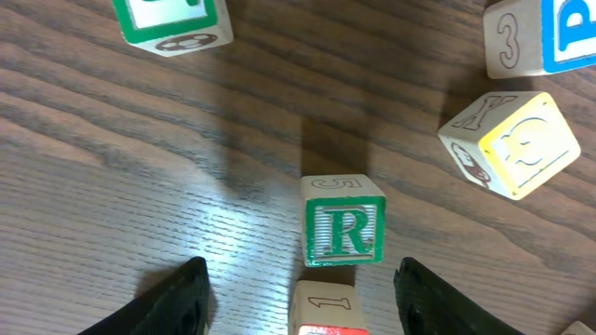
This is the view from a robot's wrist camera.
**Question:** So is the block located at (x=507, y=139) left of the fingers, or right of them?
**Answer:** Right

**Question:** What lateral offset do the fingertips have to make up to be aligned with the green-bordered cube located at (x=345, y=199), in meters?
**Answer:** Right 0.017 meters

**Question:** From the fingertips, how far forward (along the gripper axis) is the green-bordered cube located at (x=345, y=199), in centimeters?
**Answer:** 2.2 centimeters

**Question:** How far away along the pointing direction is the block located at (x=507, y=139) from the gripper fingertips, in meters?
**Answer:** 0.030 meters

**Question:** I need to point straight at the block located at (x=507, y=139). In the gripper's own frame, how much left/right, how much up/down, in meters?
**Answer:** Right 0.075 meters; up 0.034 meters

